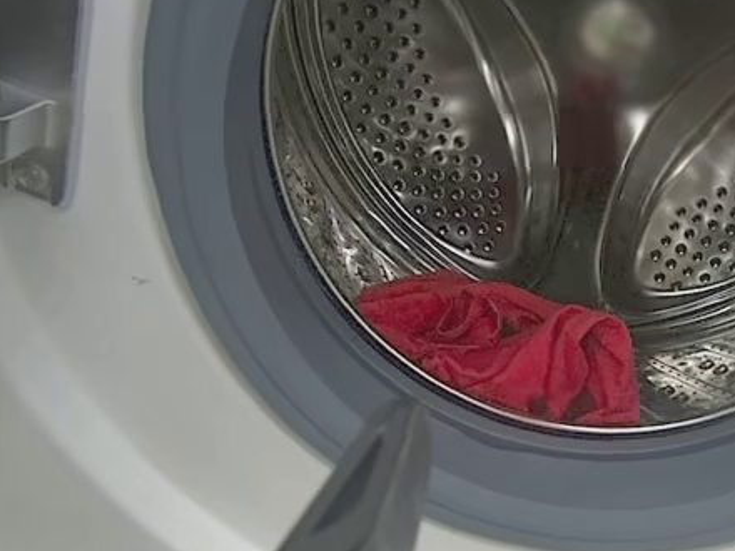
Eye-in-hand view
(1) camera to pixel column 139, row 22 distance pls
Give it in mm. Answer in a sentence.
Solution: The z-distance from the camera to pixel column 139, row 22 is 327 millimeters.
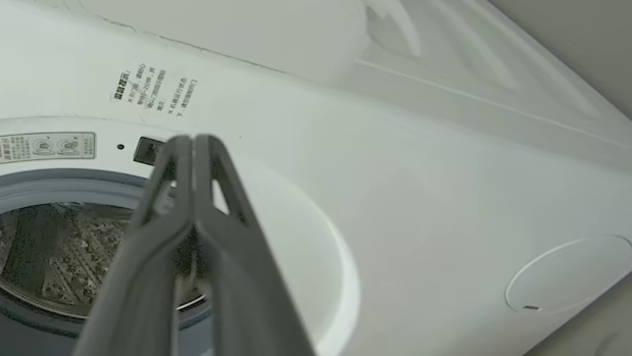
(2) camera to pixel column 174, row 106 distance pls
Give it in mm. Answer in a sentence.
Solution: The z-distance from the camera to pixel column 174, row 106 is 311 millimeters.
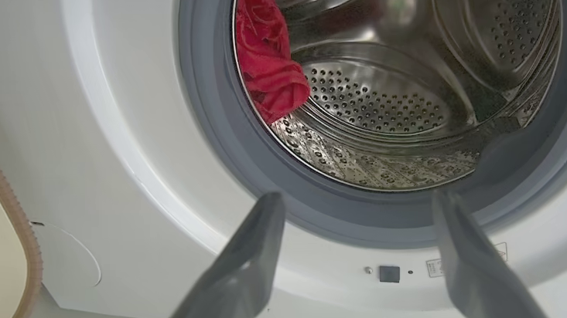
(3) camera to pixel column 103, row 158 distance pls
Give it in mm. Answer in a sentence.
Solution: The z-distance from the camera to pixel column 103, row 158 is 398 millimeters.
